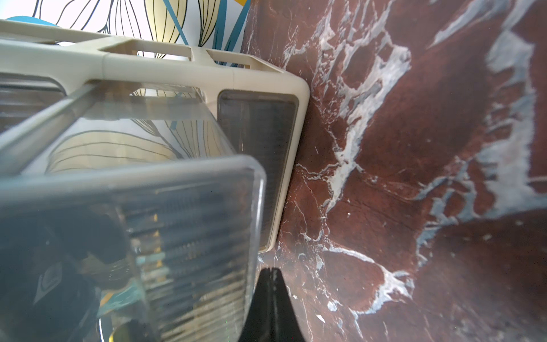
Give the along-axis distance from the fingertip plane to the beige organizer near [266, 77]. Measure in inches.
3.7 in.
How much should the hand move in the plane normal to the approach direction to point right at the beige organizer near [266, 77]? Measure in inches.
Left by 0.1 in and up by 3.2 in.
